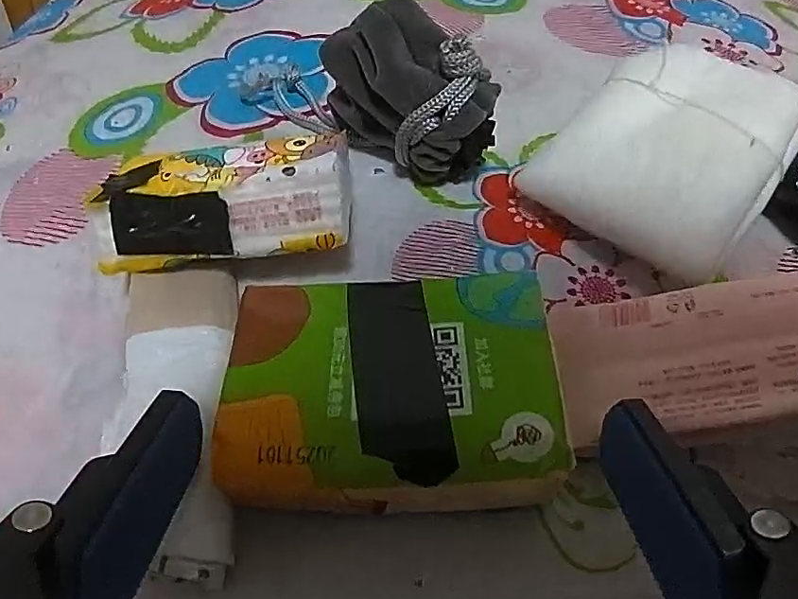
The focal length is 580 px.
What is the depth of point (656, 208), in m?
0.154
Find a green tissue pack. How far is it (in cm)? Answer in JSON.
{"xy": [394, 395], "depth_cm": 11.4}
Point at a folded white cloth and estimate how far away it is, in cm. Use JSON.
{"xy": [668, 158], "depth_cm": 15.9}
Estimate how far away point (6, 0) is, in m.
0.587
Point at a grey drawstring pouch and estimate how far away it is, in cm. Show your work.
Location: (404, 92)
Edges: (333, 33), (485, 149)
Apparent size = √((485 − 333)² + (149 − 33)²) = 191 px
Actual size ≈ 6.2 cm
Depth = focal length × actual size / apparent size = 580 × 6.2 / 191 = 18.8 cm
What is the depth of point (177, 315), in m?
0.143
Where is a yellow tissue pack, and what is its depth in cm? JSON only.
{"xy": [224, 196], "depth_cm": 14.8}
